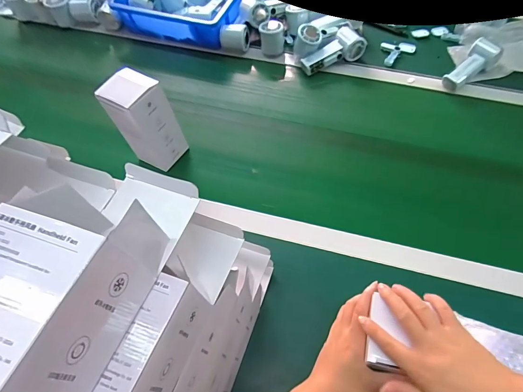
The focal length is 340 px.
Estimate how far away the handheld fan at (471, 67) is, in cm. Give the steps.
Edges: (493, 43), (450, 91)
Actual size ≈ 15.1 cm
Size in the image = √((493 − 450)² + (91 − 43)²) = 64 px
Depth = focal length × actual size ÷ size in the image = 340 × 15.1 ÷ 64 = 80.2 cm
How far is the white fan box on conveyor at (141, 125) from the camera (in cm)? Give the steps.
Edges: (115, 72), (177, 161)
Actual size ≈ 19.1 cm
Size in the image = √((177 − 115)² + (161 − 72)²) = 108 px
Depth = focal length × actual size ÷ size in the image = 340 × 19.1 ÷ 108 = 60.1 cm
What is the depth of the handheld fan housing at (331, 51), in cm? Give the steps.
Edges: (308, 76), (360, 35)
Actual size ≈ 15.6 cm
Size in the image = √((360 − 308)² + (76 − 35)²) = 66 px
Depth = focal length × actual size ÷ size in the image = 340 × 15.6 ÷ 66 = 80.4 cm
